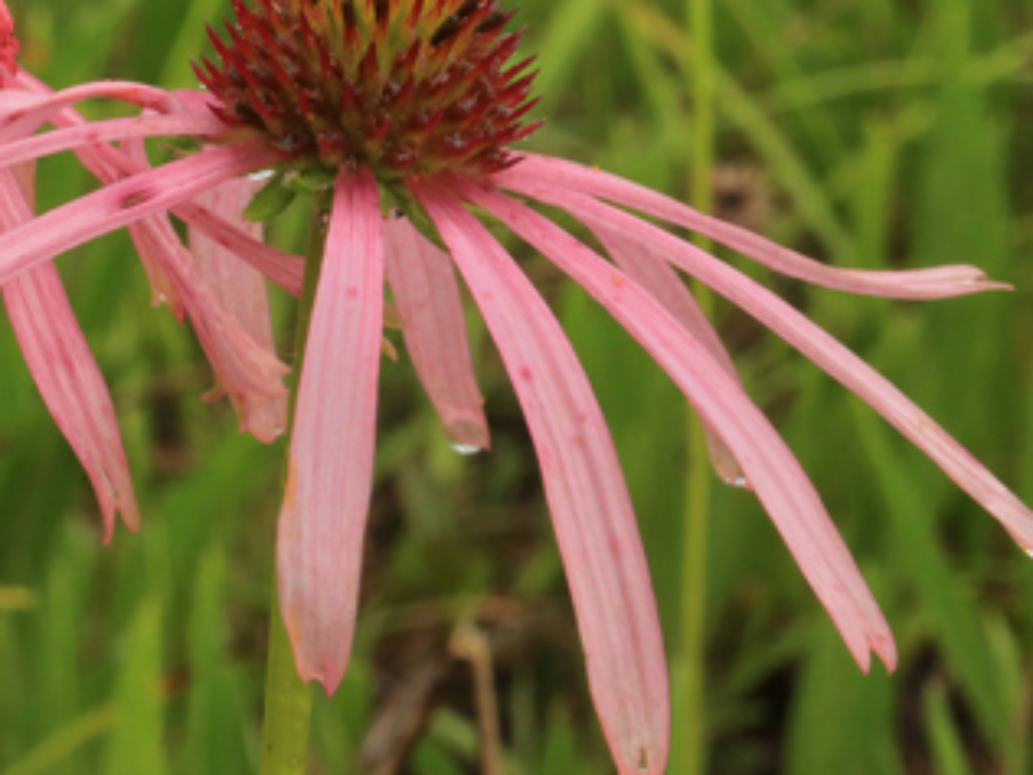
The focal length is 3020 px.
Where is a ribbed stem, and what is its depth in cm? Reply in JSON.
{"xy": [279, 649], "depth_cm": 26.0}
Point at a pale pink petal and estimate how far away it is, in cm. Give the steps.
Position in the image: (573, 492)
Endpoints: (442, 191), (658, 773)
Span in the image = sqrt((658 - 442)^2 + (773 - 191)^2) = 621 px
True span ≈ 4.9 cm
Distance from the camera = focal length * true span / span in the image = 3020 * 4.9 / 621 = 23.8 cm
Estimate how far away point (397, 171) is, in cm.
27.1
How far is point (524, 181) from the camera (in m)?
0.273
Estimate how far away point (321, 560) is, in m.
0.229
